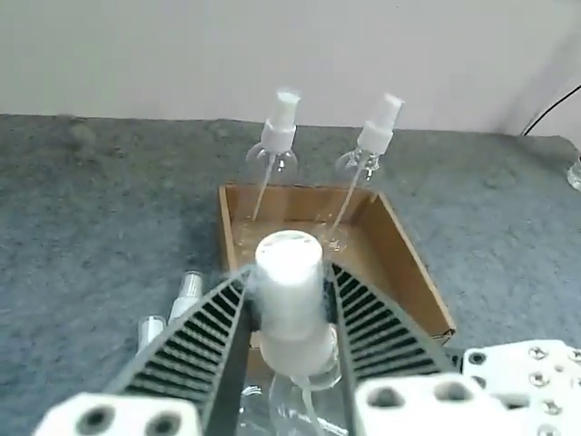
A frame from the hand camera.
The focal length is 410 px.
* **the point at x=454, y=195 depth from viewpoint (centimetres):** 53.2
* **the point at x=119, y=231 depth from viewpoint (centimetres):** 37.6
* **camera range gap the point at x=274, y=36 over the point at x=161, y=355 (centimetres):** 41.4
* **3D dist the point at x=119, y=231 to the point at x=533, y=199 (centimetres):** 52.3
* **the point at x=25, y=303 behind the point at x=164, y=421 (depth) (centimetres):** 23.4
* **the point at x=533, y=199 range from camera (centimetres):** 56.1
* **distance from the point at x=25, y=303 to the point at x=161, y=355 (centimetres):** 27.3
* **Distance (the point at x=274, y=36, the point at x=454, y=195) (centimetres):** 30.4
